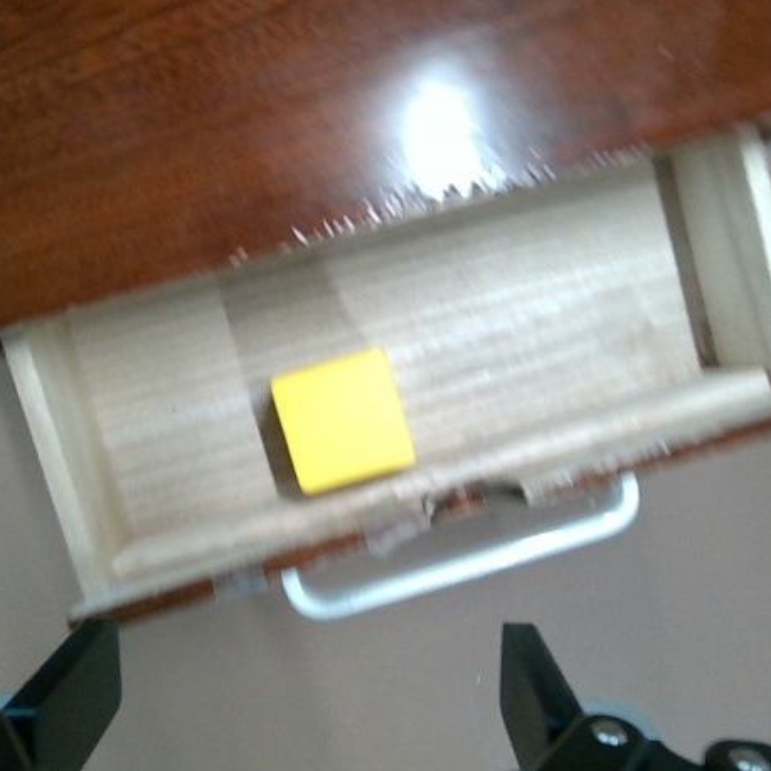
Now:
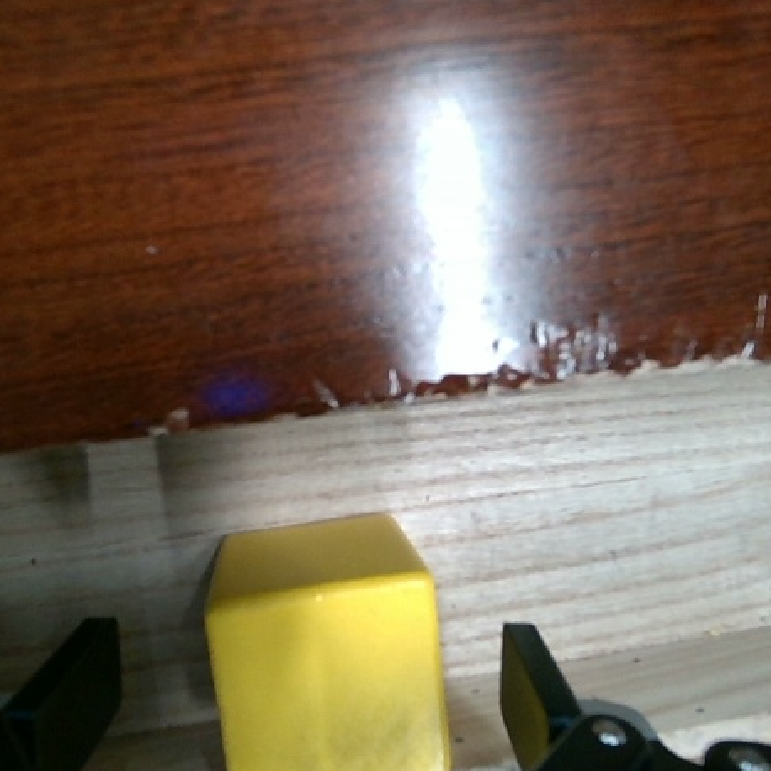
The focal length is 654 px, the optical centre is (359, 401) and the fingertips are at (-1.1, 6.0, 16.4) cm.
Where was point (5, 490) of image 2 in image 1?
[152, 369]
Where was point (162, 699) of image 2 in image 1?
[257, 482]
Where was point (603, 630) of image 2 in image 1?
[521, 411]
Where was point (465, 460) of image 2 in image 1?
[412, 314]
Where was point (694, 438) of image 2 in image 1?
[553, 279]
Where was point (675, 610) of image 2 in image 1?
[566, 391]
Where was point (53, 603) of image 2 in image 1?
[188, 431]
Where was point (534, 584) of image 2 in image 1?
[470, 386]
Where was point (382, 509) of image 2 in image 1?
[367, 348]
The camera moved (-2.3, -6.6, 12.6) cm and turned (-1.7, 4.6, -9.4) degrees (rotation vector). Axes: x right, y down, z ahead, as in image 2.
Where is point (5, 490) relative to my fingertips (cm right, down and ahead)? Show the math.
Same point in image 1: (152, 369)
Lens distortion: small
With the camera's turn undone = (152, 369) rotated by (1.7, -4.6, 9.4) degrees = (102, 310)
Disparity in y = 310 - 490 = -180 px
Pixels from centre = 310 - 401 = -91 px
Depth = (focal length · move down - pixels from centre · move ahead) / disparity = (654 · (-6.6) - (-91) · 12.6) / (-180) = (-4316.4 - (-1146.6)) / (-180) = -3169.8 / (-180) = 17.6 cm
Right of the camera = (x - centre x) · depth / focal length = (5 - 359) · 17.6 / 654 = -9.5 cm
Down from the camera = (y - centre y) · depth / focal length = (490 - 401) · 17.6 / 654 = 2.4 cm
From the fingertips = (right, down, depth) - fingertips = (-9.5, 2.4, 17.6) - (-1.1, 6.0, 16.4) = (-8.4, -3.6, 1.2) cm
Would closing now pinch that exact spot? no
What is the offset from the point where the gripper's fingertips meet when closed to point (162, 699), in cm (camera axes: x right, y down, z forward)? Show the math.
Same point in image 1: (257, 482)
Lens distortion: small
With the camera's turn undone = (257, 482) rotated by (1.7, -4.6, 9.4) degrees = (192, 441)
Disparity in y = 441 - 699 = -258 px
Pixels from centre = 441 - 401 = 40 px
Depth = (focal length · move down - pixels from centre · move ahead) / disparity = (654 · (-6.6) - 40 · 12.6) / (-258) = (-4316.4 - 504) / (-258) = -4820.4 / (-258) = 18.7 cm
Right of the camera = (x - centre x) · depth / focal length = (162 - 359) · 18.7 / 654 = -5.6 cm
Down from the camera = (y - centre y) · depth / focal length = (699 - 401) · 18.7 / 654 = 8.5 cm
From the fingertips = (right, down, depth) - fingertips = (-5.6, 8.5, 18.7) - (-1.1, 6.0, 16.4) = (-4.5, 2.5, 2.3) cm
Would closing now pinch that exact spot? no
